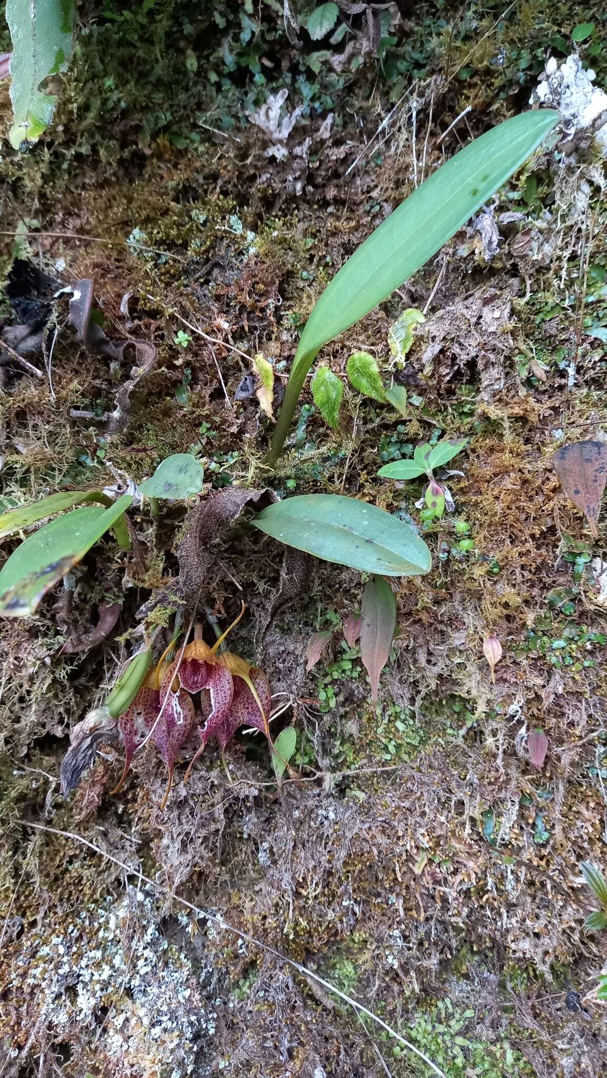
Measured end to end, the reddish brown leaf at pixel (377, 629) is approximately 0.058m.
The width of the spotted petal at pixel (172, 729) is 0.018m.
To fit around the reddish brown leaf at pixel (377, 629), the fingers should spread 0.015m.
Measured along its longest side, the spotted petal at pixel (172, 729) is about 0.054m.
